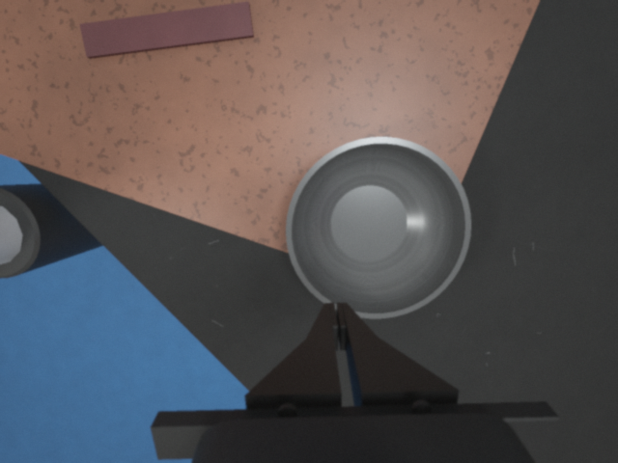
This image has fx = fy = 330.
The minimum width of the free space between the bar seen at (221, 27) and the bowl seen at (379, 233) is 12.8 cm.
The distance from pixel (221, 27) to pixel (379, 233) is 23.5 cm.
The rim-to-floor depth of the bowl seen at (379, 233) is 4.6 cm.
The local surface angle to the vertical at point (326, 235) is 63°.
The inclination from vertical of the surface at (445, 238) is 32°.
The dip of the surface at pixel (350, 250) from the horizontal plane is 2°.
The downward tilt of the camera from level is 80°.
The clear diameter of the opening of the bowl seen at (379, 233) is 14.4 cm.
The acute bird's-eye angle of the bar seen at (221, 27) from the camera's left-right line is 6°.
